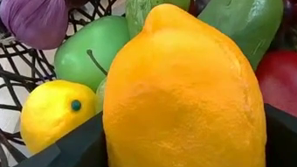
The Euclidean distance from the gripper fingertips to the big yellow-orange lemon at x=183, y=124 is 0.033 m.
